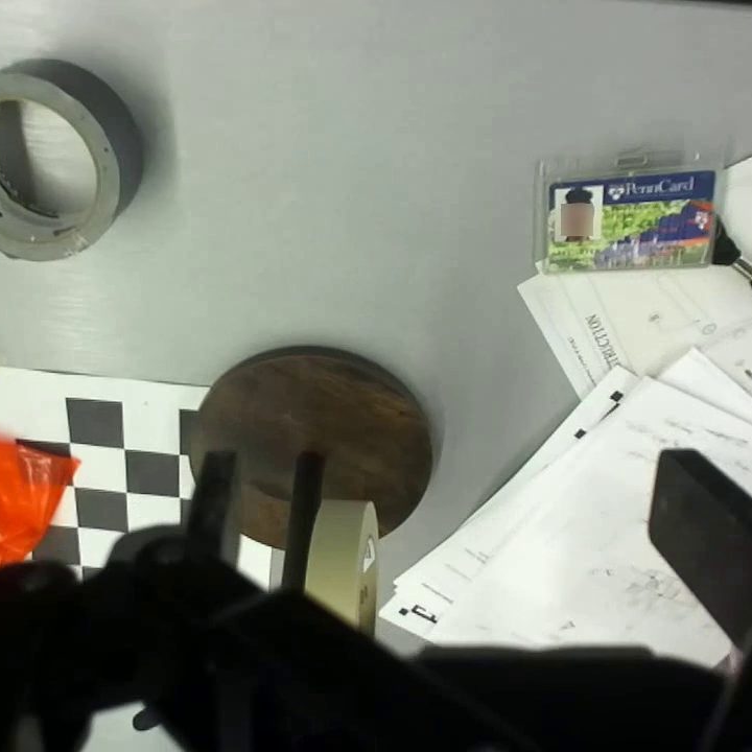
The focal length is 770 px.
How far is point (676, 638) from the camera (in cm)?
59.8
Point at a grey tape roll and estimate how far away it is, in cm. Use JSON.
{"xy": [33, 233], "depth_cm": 44.0}
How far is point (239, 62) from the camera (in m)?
0.424
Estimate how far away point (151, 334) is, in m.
0.510
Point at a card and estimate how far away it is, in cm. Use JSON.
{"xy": [628, 222], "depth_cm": 43.3}
